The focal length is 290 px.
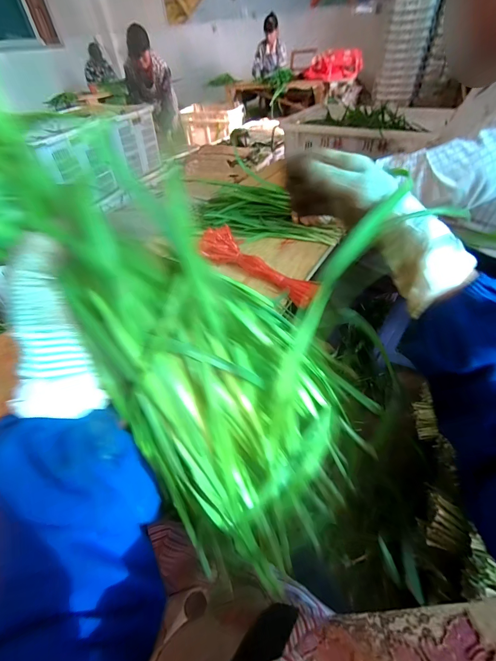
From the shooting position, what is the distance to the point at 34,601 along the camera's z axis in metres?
0.180

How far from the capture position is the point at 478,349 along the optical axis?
9.11 inches

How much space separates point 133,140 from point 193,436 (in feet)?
7.428

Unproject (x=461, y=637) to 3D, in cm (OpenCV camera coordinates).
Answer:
(12.8, 18.3, 17.4)

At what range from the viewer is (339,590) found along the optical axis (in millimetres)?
743

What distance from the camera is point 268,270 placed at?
0.634 metres

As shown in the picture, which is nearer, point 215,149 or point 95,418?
point 95,418

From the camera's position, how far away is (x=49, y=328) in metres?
0.206

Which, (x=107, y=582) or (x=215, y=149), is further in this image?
(x=215, y=149)

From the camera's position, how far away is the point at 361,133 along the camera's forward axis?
3.596 feet

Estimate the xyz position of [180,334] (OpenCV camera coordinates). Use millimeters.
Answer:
(-49, 3, 212)

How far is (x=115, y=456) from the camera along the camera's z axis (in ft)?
0.717

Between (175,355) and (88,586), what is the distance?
166 mm

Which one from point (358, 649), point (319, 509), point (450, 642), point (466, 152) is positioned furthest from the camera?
point (466, 152)

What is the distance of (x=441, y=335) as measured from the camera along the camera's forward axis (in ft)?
0.828

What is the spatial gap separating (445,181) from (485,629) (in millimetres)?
609

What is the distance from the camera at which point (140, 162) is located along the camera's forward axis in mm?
2015

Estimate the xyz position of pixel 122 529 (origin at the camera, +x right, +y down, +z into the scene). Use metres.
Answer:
(-0.096, 0.152, 0.222)

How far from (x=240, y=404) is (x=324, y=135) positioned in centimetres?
130.8

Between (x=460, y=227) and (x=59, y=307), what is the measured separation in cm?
88.0

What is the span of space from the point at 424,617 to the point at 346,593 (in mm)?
732

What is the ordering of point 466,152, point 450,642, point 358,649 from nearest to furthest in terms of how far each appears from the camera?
point 450,642, point 358,649, point 466,152

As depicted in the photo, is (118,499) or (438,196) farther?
(438,196)
